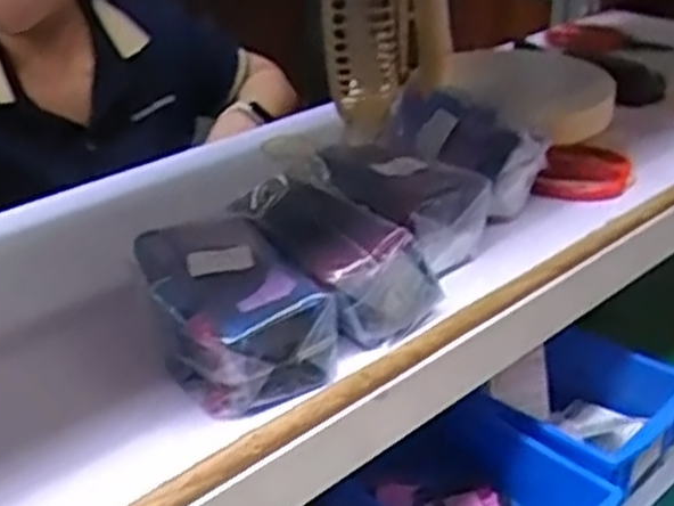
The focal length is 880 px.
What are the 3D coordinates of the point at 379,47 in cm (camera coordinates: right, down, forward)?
(3.4, -16.4, 70.6)

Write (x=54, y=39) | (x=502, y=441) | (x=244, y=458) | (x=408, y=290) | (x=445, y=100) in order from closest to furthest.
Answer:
(x=244, y=458) → (x=408, y=290) → (x=445, y=100) → (x=502, y=441) → (x=54, y=39)

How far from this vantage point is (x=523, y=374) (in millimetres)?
697

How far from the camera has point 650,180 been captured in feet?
2.491

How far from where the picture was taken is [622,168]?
0.609 metres

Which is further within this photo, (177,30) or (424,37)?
(177,30)

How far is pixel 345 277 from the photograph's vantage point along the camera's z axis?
41.0 cm

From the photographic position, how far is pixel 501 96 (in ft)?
2.801

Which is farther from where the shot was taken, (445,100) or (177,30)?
(177,30)

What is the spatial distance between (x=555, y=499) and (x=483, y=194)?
10.18 inches

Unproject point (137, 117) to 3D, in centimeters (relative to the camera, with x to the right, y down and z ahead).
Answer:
(-24.2, -16.3, 107.3)

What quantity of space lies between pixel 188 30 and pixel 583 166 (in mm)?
620

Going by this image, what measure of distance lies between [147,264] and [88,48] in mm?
673

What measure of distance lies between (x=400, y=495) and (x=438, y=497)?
0.028 m

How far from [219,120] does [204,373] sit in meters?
0.731

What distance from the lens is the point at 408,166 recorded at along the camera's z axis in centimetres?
51.9

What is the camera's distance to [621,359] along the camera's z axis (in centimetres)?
71.6

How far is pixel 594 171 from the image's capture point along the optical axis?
62.1 centimetres

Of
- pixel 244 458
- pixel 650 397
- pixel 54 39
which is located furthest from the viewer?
pixel 54 39

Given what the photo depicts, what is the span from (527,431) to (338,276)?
0.938ft

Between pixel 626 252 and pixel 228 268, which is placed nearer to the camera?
pixel 228 268

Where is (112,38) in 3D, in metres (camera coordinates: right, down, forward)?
(-0.262, -0.251, 1.033)

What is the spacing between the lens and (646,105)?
721mm
